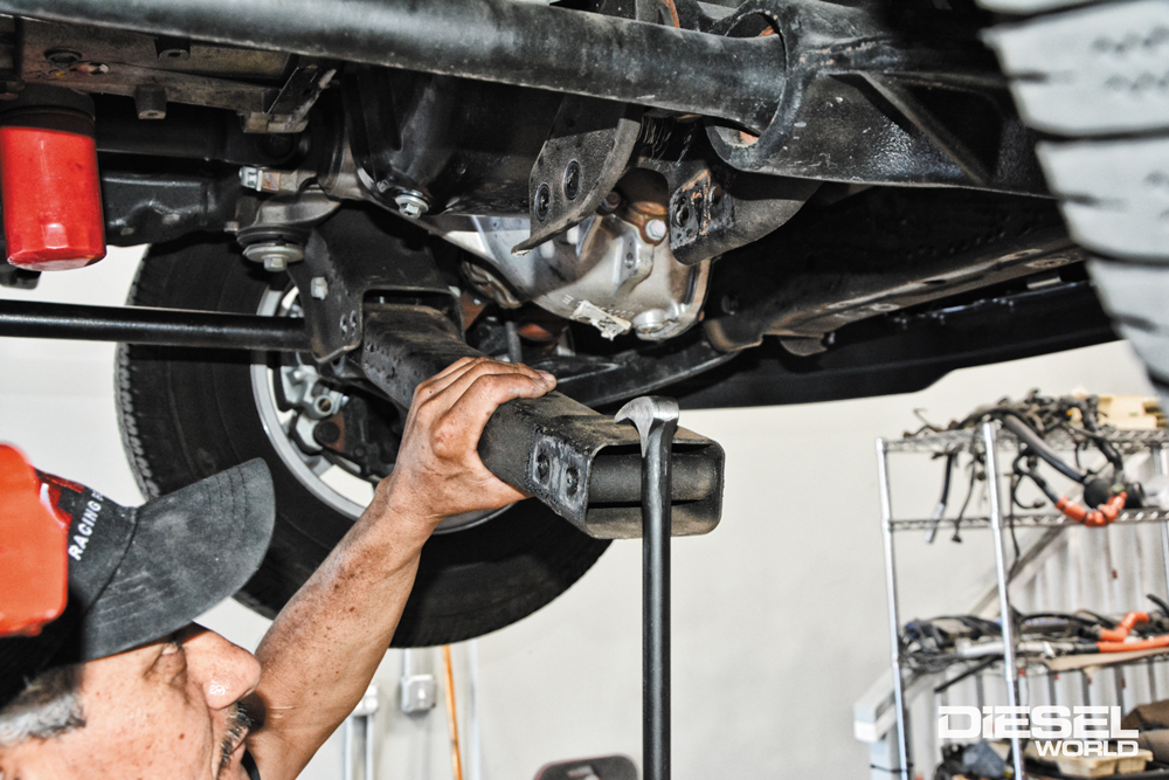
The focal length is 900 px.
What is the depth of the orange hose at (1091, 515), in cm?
310.9
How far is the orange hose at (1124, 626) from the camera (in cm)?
336.3
